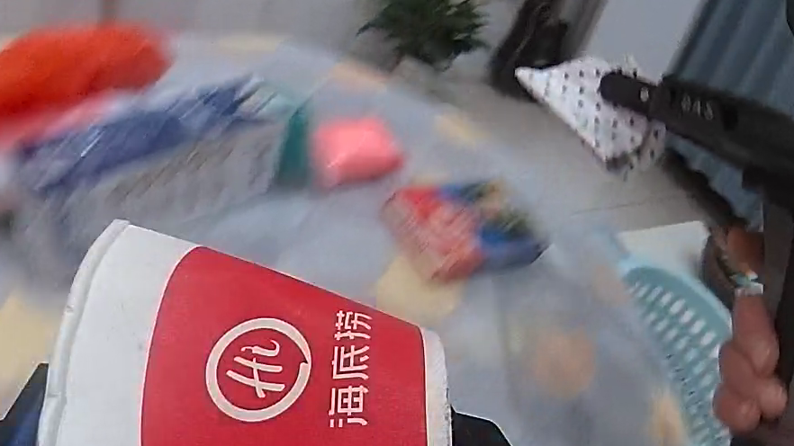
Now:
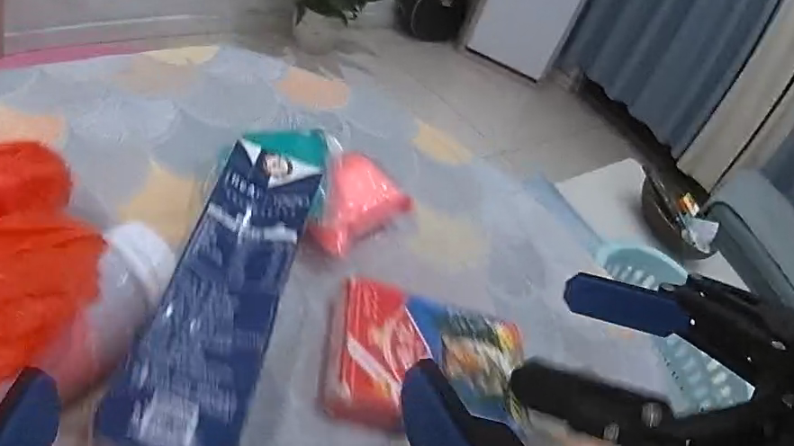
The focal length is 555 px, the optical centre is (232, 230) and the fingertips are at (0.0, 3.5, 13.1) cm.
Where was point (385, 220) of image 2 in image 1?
[380, 172]
